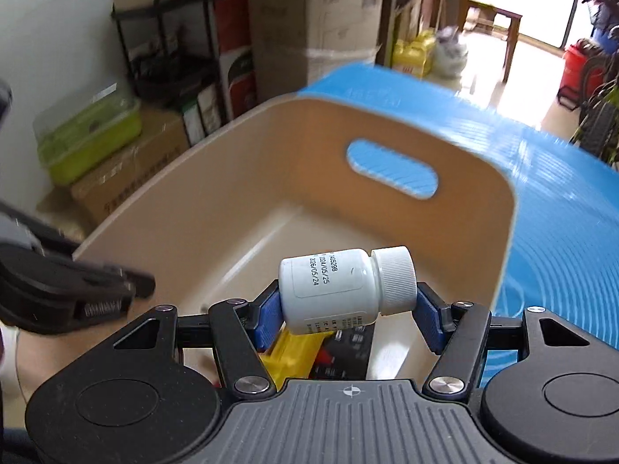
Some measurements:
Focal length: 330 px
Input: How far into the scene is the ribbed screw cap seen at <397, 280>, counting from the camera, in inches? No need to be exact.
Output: I'd say 5 inches.
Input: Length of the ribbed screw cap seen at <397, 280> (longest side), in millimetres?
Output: Around 25 millimetres, longest side.
